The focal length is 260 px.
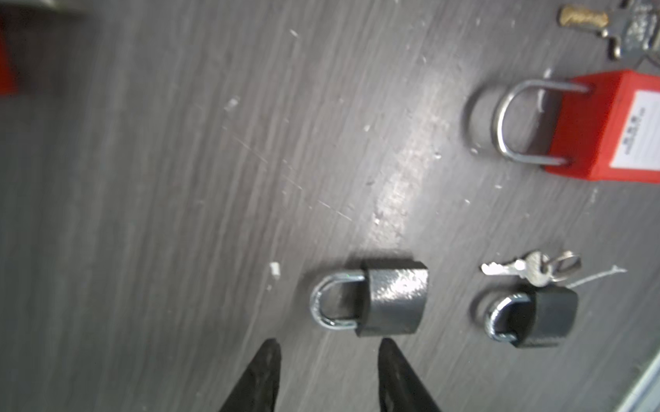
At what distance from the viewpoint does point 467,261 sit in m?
0.13

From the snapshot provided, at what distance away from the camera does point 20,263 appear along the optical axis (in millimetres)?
88

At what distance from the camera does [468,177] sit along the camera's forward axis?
0.382ft

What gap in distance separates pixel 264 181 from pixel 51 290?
0.277ft

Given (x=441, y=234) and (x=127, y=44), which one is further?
(x=441, y=234)

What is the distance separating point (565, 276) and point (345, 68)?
15.3cm

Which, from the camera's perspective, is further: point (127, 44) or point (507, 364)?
point (507, 364)

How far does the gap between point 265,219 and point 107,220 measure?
0.178 ft

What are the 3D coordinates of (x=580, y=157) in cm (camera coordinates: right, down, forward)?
(10.3, -1.9, 10.8)

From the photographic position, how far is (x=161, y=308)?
0.10 metres

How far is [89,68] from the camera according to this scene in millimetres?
78

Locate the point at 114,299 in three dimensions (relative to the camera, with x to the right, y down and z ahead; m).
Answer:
(-0.082, 0.033, 0.098)

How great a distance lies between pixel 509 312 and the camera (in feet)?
0.46

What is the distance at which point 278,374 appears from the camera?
0.344 feet

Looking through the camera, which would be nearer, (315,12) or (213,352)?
(315,12)

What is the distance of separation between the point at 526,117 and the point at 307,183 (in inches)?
3.89

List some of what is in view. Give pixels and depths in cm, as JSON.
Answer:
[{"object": "silver key", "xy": [519, 265], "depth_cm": 13.4}, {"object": "grey table", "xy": [147, 186], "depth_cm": 9.0}]

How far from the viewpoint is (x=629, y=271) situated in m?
0.16
